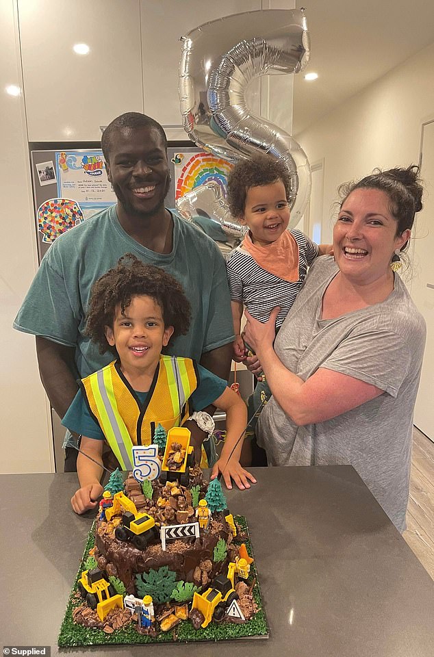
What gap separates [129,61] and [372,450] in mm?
1970

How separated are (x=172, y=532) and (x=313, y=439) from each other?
61 centimetres

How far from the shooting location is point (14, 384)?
250 centimetres

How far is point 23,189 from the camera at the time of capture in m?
2.33

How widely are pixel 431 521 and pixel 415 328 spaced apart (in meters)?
1.79

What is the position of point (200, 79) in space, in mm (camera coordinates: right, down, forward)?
(-55, -817, 1584)

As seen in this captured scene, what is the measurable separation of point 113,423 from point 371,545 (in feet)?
2.19

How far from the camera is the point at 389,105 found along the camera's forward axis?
392 centimetres

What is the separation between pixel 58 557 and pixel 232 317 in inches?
30.8

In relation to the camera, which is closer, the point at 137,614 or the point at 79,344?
the point at 137,614

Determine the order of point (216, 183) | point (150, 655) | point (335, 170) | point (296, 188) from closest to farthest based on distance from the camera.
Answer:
point (150, 655)
point (296, 188)
point (216, 183)
point (335, 170)

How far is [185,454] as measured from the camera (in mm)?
975

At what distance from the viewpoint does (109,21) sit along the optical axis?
2.18 meters

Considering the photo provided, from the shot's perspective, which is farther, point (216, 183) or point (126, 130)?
point (216, 183)

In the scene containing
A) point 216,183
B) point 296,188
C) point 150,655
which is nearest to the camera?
point 150,655

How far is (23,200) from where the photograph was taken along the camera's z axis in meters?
2.33

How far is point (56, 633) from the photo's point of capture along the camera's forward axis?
31.8 inches

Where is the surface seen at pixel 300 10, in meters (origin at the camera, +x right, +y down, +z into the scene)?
(0.28, -1.08, 1.64)

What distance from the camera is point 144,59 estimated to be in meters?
2.21

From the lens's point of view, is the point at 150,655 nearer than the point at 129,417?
Yes

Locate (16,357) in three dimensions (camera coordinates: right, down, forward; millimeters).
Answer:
(-1029, 149, 2473)

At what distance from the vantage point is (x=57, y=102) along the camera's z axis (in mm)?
2217

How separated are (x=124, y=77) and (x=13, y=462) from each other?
2016mm
